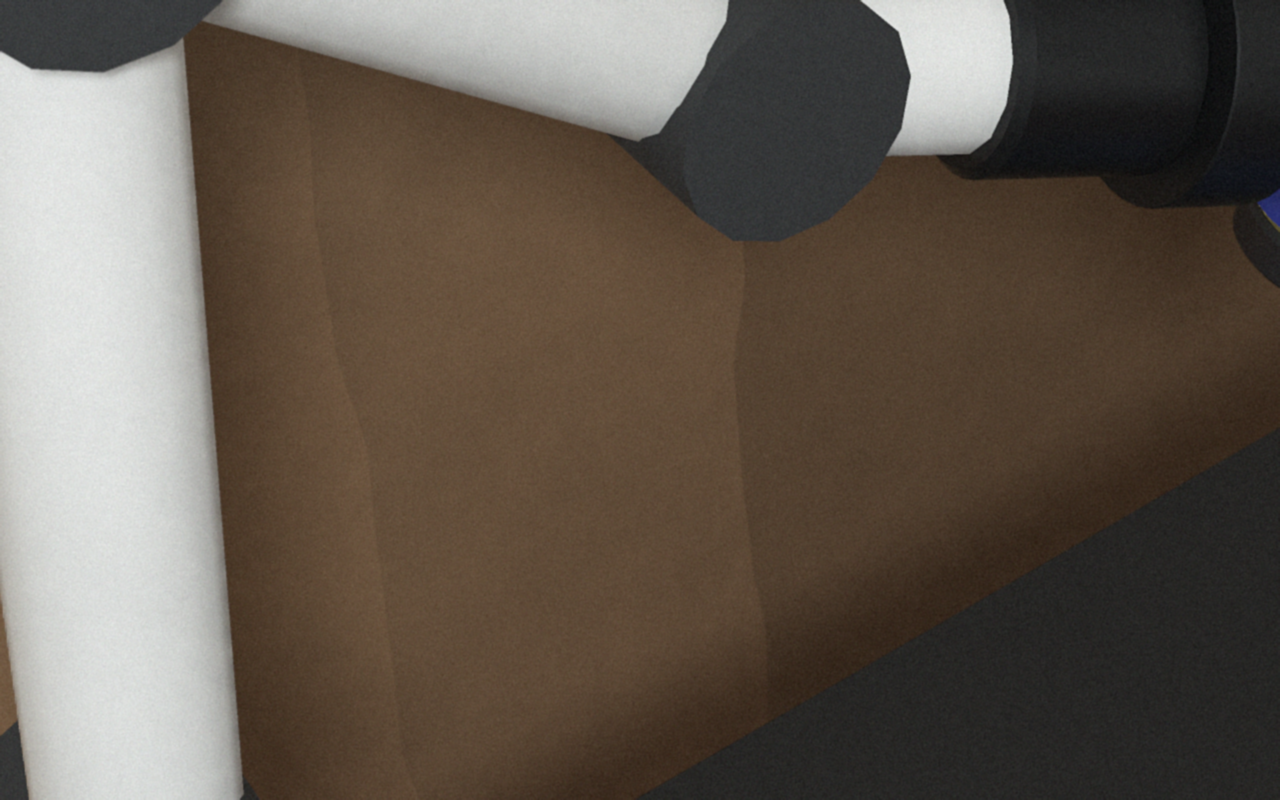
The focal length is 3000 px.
Q1. depth from camera for pixel x=386, y=44
A1. around 644 millimeters

Q2. the depth at pixel x=643, y=182?
A2. around 1202 millimeters

Q3. Not the pixel distance, the real one: how far is pixel x=1189, y=151 from pixel x=386, y=44?
A3. around 249 millimeters

